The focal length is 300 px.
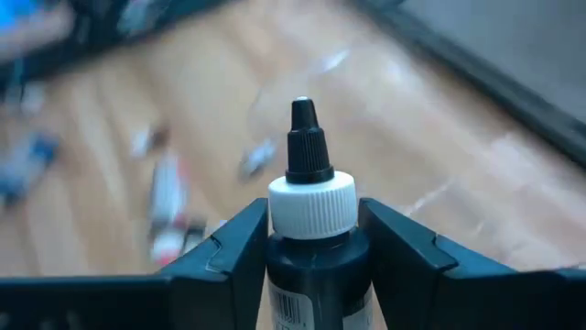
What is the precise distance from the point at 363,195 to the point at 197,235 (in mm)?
184

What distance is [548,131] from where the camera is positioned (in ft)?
1.15

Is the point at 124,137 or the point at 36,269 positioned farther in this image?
the point at 124,137

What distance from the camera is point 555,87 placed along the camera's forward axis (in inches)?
15.15

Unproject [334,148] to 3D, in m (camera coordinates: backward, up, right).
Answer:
(-0.363, 0.020, 0.052)

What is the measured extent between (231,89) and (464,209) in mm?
327

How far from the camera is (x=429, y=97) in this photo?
395 mm

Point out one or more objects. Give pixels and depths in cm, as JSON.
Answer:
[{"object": "white collar", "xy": [314, 208], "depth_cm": 8.6}]

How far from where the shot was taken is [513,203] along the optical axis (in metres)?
0.32

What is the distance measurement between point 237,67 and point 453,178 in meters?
0.32

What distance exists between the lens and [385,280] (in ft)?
0.28

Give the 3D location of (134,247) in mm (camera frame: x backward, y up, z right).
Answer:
(-313, -87, -167)

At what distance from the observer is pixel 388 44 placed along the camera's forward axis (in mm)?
449

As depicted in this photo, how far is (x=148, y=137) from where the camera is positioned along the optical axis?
15.09 inches

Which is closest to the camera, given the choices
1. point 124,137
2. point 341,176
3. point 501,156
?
point 341,176

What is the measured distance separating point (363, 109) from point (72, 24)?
44.4 centimetres

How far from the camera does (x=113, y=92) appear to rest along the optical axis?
42.7 centimetres

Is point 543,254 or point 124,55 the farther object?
point 124,55
